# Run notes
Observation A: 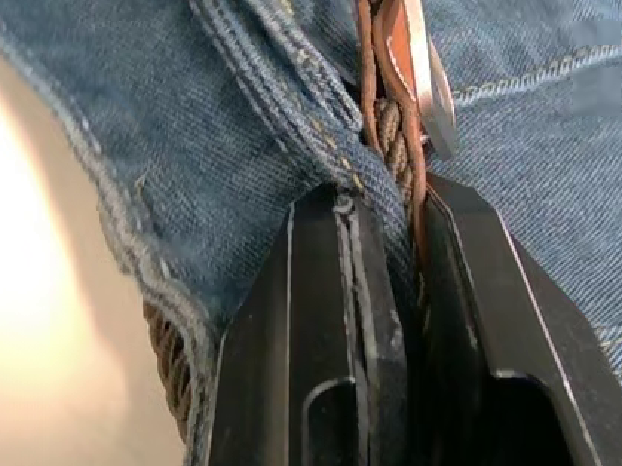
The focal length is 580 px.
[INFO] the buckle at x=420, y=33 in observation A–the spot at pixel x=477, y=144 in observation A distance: 0.025 metres
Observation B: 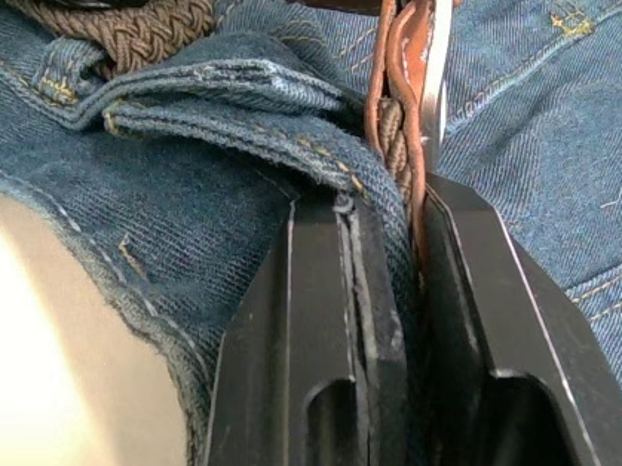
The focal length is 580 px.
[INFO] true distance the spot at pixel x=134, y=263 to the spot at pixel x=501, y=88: 0.121 metres
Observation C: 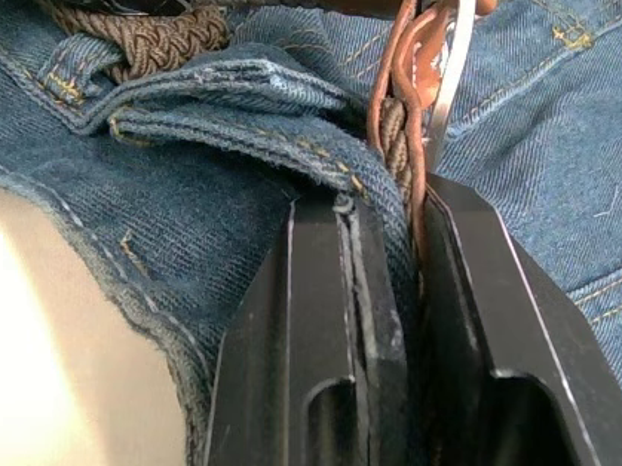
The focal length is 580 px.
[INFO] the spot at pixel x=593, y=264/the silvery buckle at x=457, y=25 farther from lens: the spot at pixel x=593, y=264
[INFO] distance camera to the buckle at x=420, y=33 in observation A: 0.089 metres
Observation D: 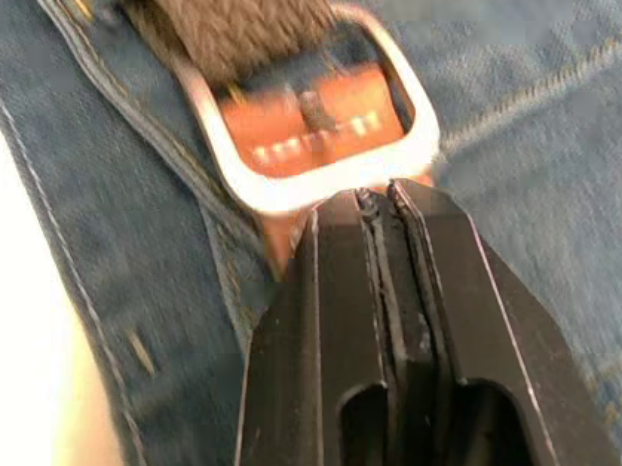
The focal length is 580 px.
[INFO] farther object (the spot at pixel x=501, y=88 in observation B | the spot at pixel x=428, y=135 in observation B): the spot at pixel x=501, y=88 in observation B
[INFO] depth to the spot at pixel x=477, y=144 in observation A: 0.105 metres
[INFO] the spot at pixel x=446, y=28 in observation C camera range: 0.089 metres
